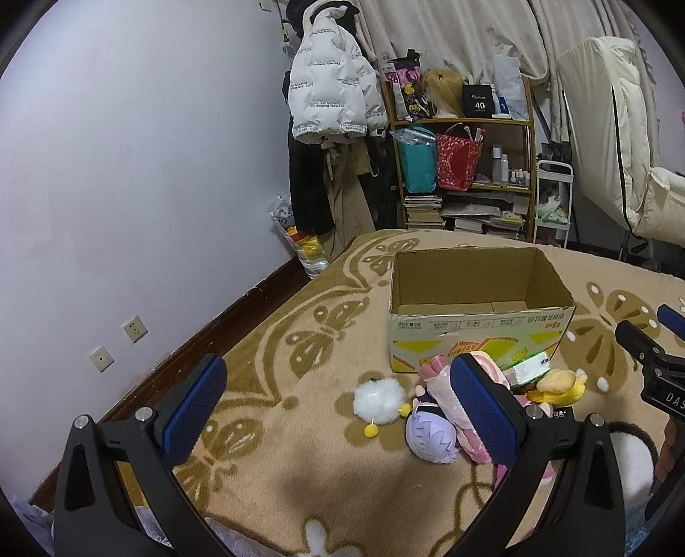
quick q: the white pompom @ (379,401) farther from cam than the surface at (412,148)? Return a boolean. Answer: False
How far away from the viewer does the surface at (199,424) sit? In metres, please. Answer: 0.072 m
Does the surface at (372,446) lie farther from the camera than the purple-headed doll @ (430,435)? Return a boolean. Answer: True
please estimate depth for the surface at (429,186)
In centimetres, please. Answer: 115.3 cm
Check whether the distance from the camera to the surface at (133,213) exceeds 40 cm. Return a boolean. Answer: True
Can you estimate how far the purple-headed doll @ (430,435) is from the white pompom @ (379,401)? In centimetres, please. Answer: 7.6 cm
